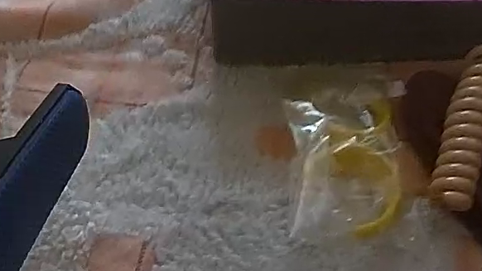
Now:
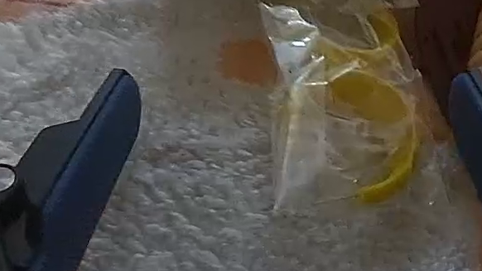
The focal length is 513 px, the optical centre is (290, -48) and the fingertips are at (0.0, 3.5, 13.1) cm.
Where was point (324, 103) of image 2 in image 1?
[328, 167]
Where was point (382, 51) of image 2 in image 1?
[374, 130]
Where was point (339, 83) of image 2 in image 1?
[339, 153]
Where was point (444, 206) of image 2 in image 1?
[424, 242]
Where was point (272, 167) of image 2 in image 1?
[291, 213]
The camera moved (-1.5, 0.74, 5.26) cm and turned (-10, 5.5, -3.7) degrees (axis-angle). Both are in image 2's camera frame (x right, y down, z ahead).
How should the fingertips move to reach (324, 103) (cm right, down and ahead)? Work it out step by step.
Same point in image 1: (328, 167)
Lens distortion: significant, but it mostly cancels in the depth
Without the rotation = (328, 167) rotated by (10, -5.5, 3.7) degrees = (267, 68)
Parallax in x = 267 - 324 = -57 px
Pixels from centre = 267 - 290 = -23 px
Depth = (focal length * move right - pixels from centre * move ahead) / parallax = (513 * (-1.5) - (-23) * 5.26) / (-57) = (-769.5 - (-120.98)) / (-57) = -648.52 / (-57) = 11.4 cm
Right of the camera: about 0.8 cm
Down from the camera: about 3.5 cm
From the fingertips = (right, down, depth) - fingertips = (0.8, 3.5, 11.4) - (0.0, 3.5, 13.1) = (0.8, 0.0, -1.7) cm
Is that point where the fingertips would close? yes
